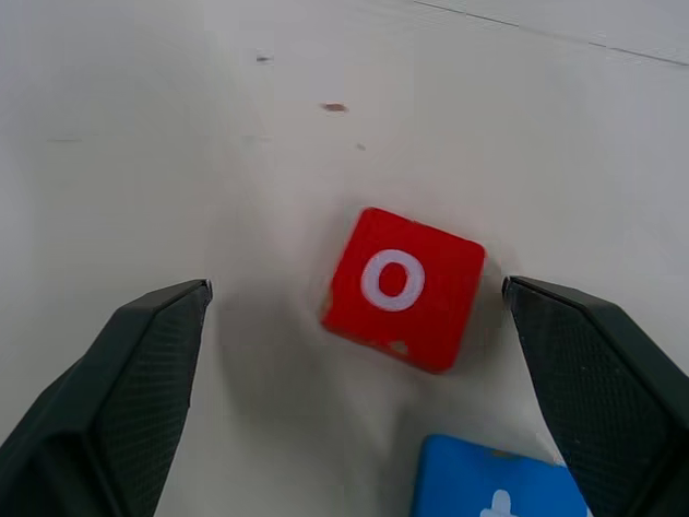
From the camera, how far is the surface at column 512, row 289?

9.9 centimetres.

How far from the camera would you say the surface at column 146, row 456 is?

6.7 centimetres.

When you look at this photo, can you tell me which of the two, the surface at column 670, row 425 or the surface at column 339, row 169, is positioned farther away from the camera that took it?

The surface at column 339, row 169.

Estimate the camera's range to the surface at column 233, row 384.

10.0 centimetres.

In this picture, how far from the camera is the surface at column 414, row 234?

10.2 centimetres.

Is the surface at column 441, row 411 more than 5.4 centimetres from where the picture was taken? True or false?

True.

